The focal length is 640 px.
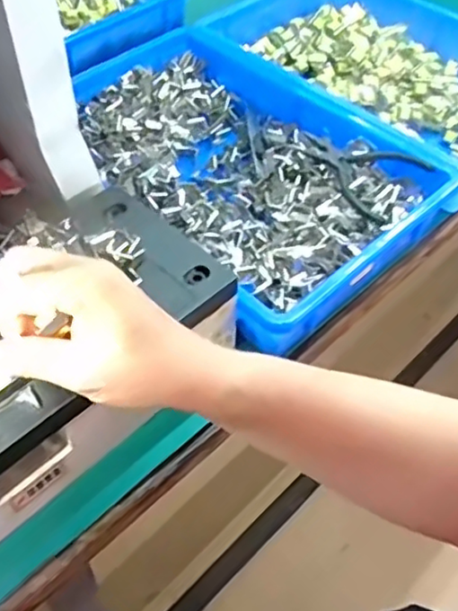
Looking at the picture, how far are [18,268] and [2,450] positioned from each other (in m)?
0.108

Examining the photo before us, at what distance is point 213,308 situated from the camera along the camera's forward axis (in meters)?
0.432

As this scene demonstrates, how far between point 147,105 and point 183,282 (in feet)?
0.952

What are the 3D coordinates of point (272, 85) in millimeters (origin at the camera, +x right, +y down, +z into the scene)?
(45, -227, 651)

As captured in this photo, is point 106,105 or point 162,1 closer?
point 106,105

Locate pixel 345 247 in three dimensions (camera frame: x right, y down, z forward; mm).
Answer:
(94, -47, 516)

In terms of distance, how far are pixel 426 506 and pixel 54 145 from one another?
0.355 metres

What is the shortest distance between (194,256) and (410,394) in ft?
0.560

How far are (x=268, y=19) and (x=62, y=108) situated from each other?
1.439ft

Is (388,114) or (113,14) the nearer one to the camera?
(388,114)

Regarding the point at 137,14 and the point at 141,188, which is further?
the point at 137,14

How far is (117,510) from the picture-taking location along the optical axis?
42.6 cm

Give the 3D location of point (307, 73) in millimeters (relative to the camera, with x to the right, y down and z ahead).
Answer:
(89, -263, 714)

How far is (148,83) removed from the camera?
656 millimetres

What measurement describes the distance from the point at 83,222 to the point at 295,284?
0.575 feet

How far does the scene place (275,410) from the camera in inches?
13.33

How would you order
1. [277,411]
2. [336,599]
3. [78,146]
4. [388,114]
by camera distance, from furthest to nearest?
[336,599] → [388,114] → [78,146] → [277,411]

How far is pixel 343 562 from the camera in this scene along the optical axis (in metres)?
0.724

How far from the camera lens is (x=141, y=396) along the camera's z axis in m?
0.317

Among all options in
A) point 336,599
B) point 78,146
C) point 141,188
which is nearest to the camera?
point 78,146

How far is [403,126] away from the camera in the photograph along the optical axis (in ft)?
2.143

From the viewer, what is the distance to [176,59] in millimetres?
688

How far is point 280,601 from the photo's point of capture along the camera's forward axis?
29.21 inches
